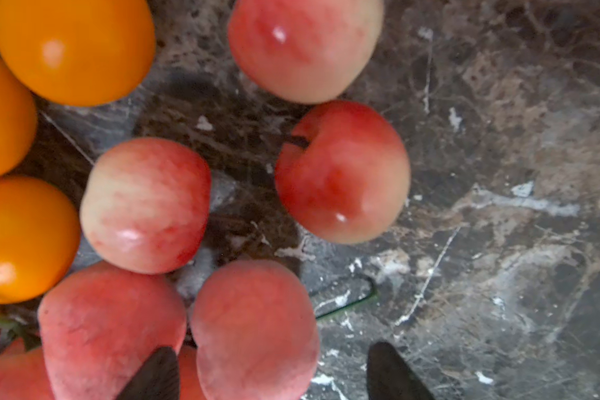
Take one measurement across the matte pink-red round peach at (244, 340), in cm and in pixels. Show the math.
Physical size ≈ 3.3 cm
Endpoints: (198, 347), (316, 330)
Apparent size = √((316 − 198)² + (347 − 330)²) = 119 px
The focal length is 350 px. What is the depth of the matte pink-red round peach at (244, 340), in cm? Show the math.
Depth = focal length × physical size ÷ apparent size = 350 × 3.3 ÷ 119 = 9.7 cm
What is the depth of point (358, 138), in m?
0.08
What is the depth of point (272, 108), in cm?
10.8
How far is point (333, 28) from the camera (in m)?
0.07
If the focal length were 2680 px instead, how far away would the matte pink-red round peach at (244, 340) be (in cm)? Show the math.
Depth = focal length × physical size ÷ apparent size = 2680 × 3.3 ÷ 119 = 74.3 cm
